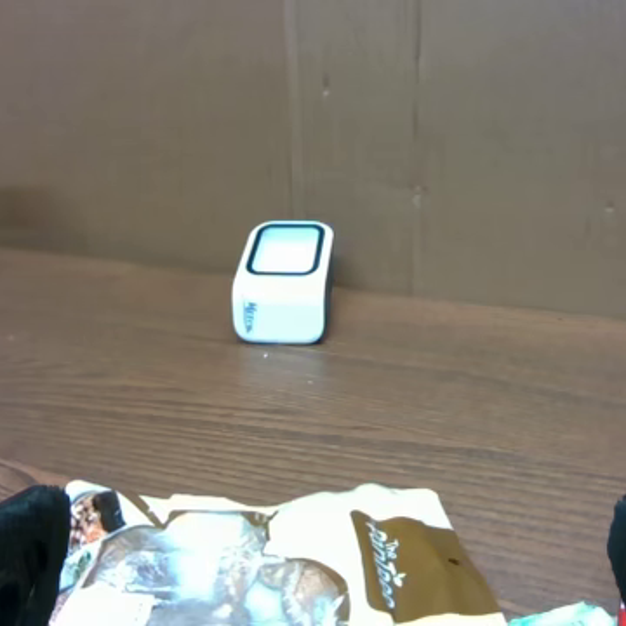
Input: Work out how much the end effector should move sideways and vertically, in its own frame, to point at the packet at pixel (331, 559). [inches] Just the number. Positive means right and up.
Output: -0.3, -6.2
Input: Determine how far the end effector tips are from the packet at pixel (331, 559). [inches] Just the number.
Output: 8.1
